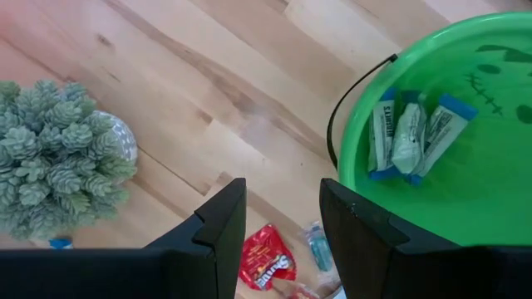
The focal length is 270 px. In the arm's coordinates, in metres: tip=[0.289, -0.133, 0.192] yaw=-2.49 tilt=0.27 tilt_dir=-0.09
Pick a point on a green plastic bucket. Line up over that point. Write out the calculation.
Green plastic bucket: pixel (465, 191)
Going straight down, the gripper lands at: (310, 133)
Offset right in the picture ≈ 0.142 m
Offset up in the picture ≈ -0.044 m
Picture right, in the arm's axes = (cos(yaw), sin(yaw)) = (cos(-2.49), sin(-2.49)) = (-0.795, -0.606)
Picture up, in the arm's axes = (-sin(yaw), cos(yaw)) = (0.606, -0.795)
Move = offset right · picture right + offset up · picture up = 0.142 · (-0.795, -0.606) + (-0.044) · (0.606, -0.795) = (-0.140, -0.051) m
Target = tip + move = (0.289, -0.133) + (-0.140, -0.051) = (0.149, -0.184) m
Length of the move = √((-0.140)² + (-0.051)²) = 0.149 m
Lined up to begin with (within 0.02 m)? 0.149 ≥ 0.02, so no
